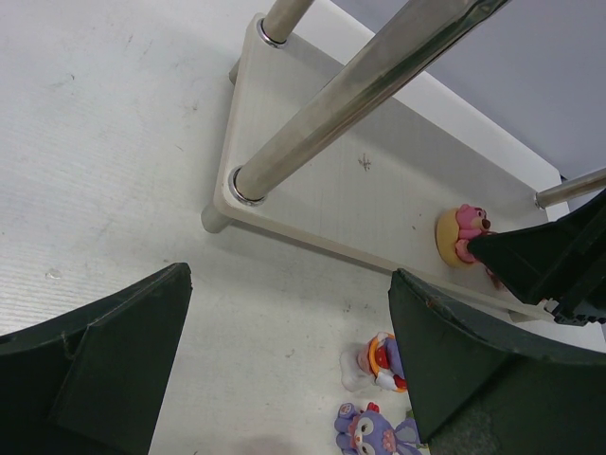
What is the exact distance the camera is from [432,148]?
1.381 ft

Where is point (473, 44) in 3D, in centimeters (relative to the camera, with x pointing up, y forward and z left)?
(28.9, 56.9, -26.7)

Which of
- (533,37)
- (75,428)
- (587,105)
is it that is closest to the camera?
(75,428)

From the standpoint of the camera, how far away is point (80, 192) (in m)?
0.259

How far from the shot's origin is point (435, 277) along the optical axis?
35.1 centimetres

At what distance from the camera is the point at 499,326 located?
8.7 cm

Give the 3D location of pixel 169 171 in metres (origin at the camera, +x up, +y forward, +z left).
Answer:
(0.049, 0.302, 0.107)

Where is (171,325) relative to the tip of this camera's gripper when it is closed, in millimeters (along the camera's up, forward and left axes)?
(-16, -20, 40)

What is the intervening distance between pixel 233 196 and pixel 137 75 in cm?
15.5

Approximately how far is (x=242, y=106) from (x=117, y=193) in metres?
0.113

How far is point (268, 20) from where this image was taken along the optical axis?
0.309 metres

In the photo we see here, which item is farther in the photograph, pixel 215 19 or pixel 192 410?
pixel 215 19

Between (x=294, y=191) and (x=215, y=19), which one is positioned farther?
(x=215, y=19)

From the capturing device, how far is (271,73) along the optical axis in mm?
310

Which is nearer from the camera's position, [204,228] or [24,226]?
[24,226]

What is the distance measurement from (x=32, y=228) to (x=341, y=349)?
0.851ft

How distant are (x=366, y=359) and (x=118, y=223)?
0.726ft

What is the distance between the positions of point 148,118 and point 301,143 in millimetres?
173

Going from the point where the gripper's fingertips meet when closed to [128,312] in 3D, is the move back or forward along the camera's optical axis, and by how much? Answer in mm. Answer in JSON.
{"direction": "back", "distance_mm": 52}

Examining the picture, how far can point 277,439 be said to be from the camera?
0.927 ft

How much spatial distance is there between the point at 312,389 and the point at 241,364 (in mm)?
69

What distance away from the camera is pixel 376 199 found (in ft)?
1.106

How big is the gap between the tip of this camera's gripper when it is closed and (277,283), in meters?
0.180

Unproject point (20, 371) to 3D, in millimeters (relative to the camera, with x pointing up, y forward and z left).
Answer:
(-23, 61, 46)

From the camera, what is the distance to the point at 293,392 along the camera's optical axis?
0.990ft

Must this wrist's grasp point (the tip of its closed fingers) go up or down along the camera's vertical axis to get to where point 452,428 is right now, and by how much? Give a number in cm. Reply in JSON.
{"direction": "down", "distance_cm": 2.9}

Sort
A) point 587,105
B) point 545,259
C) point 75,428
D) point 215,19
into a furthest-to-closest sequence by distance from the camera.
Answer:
point 587,105, point 215,19, point 545,259, point 75,428
